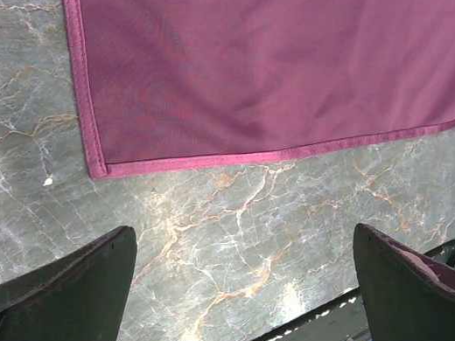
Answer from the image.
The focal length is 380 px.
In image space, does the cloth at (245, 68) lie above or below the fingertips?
above
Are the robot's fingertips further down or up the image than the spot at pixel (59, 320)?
up
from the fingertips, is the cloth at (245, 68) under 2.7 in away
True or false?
false
